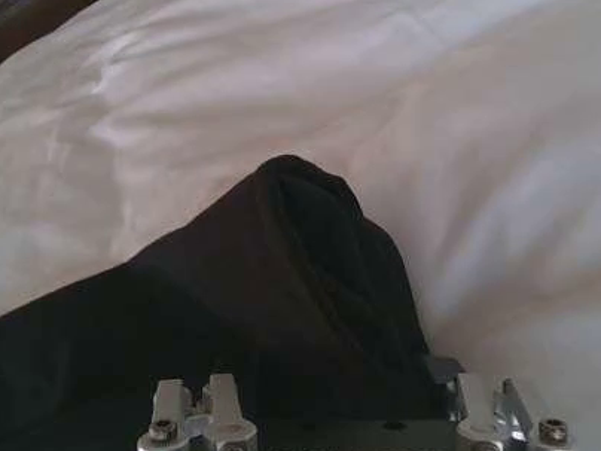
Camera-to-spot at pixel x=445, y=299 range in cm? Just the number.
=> 22.1
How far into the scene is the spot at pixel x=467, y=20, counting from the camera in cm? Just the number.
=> 36.4
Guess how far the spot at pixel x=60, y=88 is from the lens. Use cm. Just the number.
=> 79.6
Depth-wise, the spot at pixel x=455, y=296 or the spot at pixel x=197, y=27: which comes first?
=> spot at pixel x=455, y=296
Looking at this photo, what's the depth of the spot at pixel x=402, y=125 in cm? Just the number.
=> 31.7
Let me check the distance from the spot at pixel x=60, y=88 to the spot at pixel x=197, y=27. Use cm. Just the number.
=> 26.6
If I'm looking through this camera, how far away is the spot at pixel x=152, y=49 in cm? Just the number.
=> 66.2
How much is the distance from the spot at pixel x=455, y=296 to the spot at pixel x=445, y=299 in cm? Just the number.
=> 0.4
